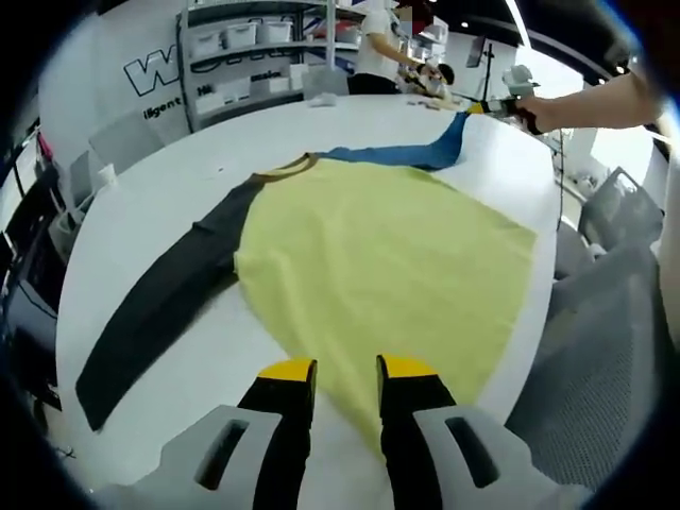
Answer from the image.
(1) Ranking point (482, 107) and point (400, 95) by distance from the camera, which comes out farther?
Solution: Of point (482, 107) and point (400, 95), the more remote from the camera is point (400, 95).
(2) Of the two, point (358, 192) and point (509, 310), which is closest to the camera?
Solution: In the depth comparison of point (358, 192) and point (509, 310), the closer one is point (509, 310).
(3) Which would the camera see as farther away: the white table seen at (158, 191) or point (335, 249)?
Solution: Ranking the white table seen at (158, 191) and point (335, 249) by depth, the farther comes out as the white table seen at (158, 191).
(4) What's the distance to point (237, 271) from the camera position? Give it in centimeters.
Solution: The distance between the lens and point (237, 271) is 21.0 cm.
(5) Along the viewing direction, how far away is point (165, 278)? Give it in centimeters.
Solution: The image puts point (165, 278) at a depth of 20.7 cm.
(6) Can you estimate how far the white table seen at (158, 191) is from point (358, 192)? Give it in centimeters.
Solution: Point (358, 192) and the white table seen at (158, 191) sit about 43.9 cm from each other.
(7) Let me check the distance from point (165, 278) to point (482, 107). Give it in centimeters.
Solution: The Euclidean distance from point (165, 278) to point (482, 107) measures 64.0 cm.
